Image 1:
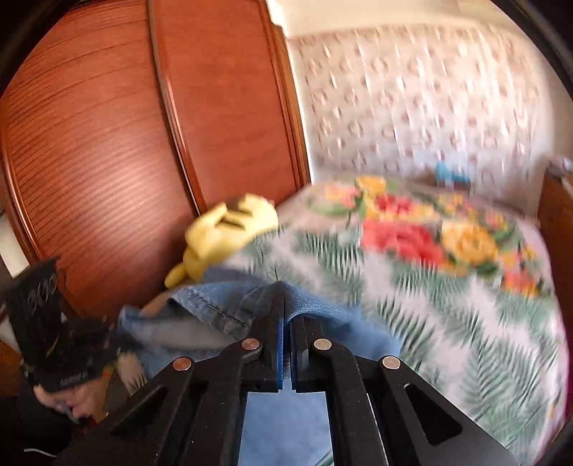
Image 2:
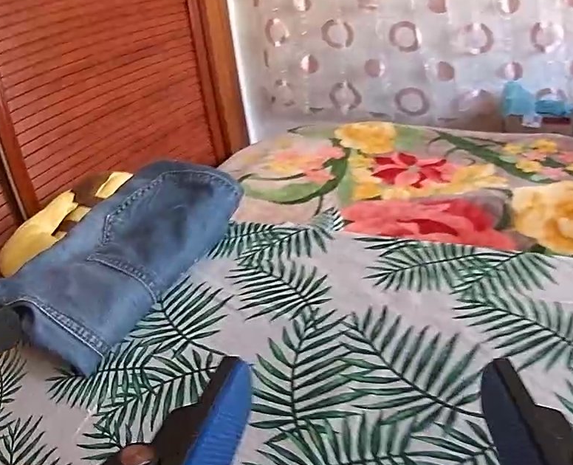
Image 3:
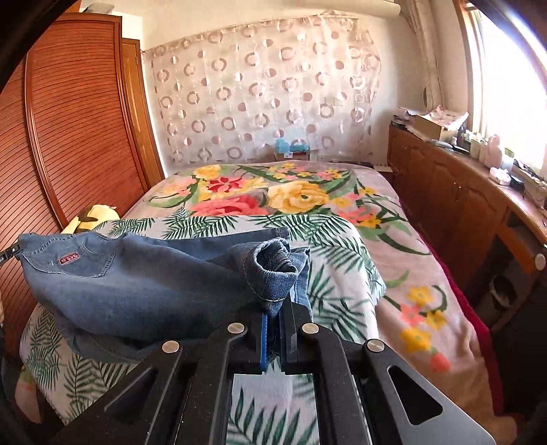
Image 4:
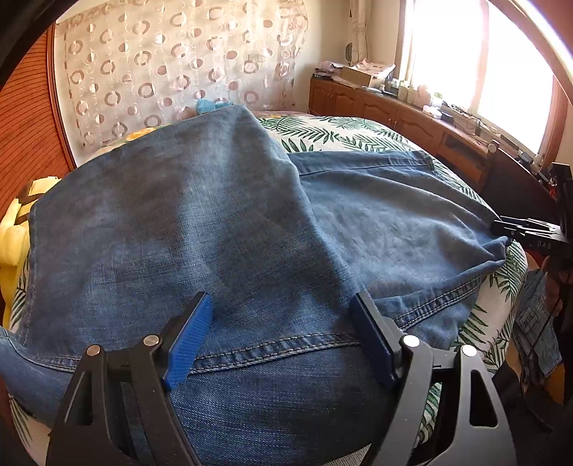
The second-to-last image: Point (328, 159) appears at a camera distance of 73.1 inches.
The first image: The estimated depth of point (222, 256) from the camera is 25.6 inches.
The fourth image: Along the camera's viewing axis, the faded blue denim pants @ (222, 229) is 5.1 inches out.
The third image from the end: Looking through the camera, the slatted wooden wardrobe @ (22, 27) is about 28.0 inches away.
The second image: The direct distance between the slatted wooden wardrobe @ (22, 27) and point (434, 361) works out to 34.7 inches.
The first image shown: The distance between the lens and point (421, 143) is 57.1 inches.
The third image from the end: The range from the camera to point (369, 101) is 80.5 inches.
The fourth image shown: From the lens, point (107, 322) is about 3.4 inches away.
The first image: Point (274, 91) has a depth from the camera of 38.9 inches.
